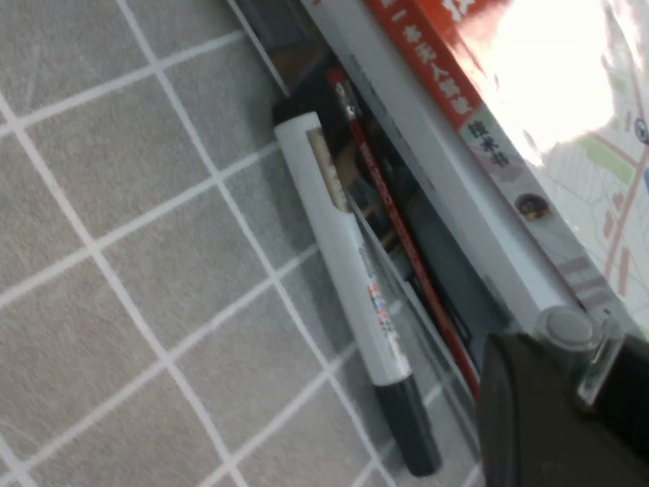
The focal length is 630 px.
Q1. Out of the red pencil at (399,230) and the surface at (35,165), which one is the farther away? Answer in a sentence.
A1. The red pencil at (399,230) is the farther one.

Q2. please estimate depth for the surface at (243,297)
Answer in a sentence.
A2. The surface at (243,297) sits about 20.5 centimetres away.

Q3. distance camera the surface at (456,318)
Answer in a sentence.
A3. The depth is 25.3 centimetres.

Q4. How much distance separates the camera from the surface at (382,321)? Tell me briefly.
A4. Roughly 22.2 centimetres.

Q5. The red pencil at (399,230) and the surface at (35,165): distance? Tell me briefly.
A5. 12.8 centimetres or so.

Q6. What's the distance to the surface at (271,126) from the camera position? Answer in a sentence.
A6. It's about 22.1 centimetres away.

